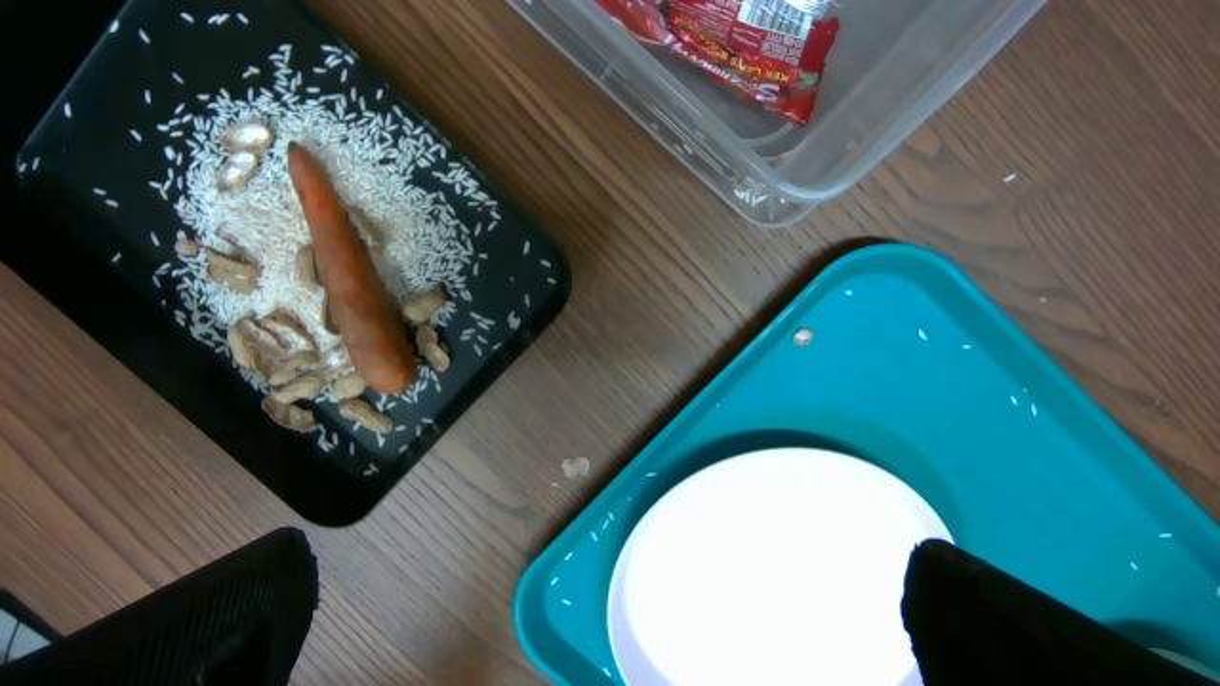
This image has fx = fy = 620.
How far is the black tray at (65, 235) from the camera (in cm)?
30.1
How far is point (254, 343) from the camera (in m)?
0.32
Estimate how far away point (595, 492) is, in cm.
33.8
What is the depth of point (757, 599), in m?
0.34
